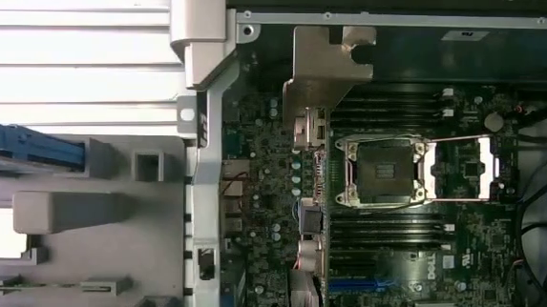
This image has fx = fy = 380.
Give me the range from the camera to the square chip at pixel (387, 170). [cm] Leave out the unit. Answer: 38.5
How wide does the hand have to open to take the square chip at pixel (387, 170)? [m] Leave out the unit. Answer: 0.058
